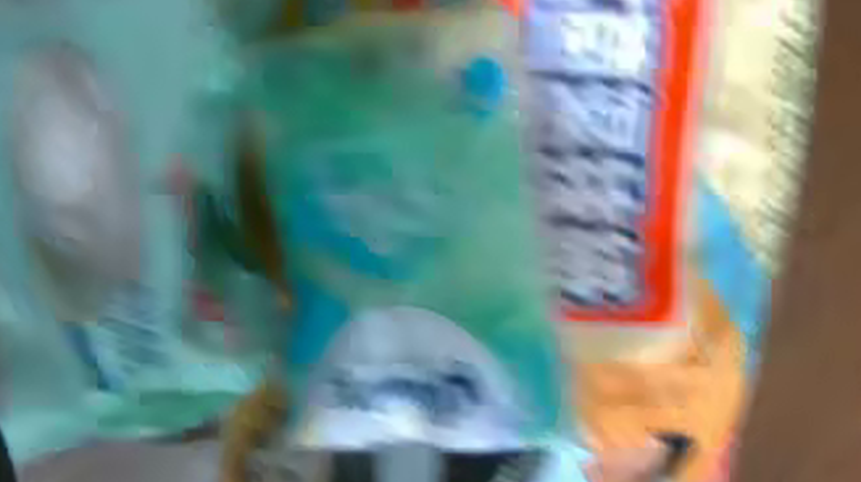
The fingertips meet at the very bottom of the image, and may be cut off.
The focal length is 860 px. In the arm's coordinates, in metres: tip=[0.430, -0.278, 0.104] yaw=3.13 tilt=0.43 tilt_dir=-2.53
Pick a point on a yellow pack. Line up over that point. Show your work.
Yellow pack: at (649, 85)
Going straight down, the gripper lands at: (263, 227)
Error right in the image ≈ 0.070 m
Error up in the image ≈ 0.036 m
Image right, in the arm's axes = (cos(yaw), sin(yaw)) = (cos(3.13), sin(3.13)) = (-1.000, 0.012)
Image up, in the arm's axes = (-sin(yaw), cos(yaw)) = (-0.012, -1.000)
Move = error right · image right + error up · image up = 0.070 · (-1.000, 0.012) + 0.036 · (-0.012, -1.000) = (-0.070, -0.035) m
Target = tip + move = (0.430, -0.278) + (-0.070, -0.035) = (0.360, -0.313) m
Length of the move = √((-0.070)² + (-0.035)²) = 0.078 m
Lined up already (within 0.02 m)? 0.078 ≥ 0.02, so no
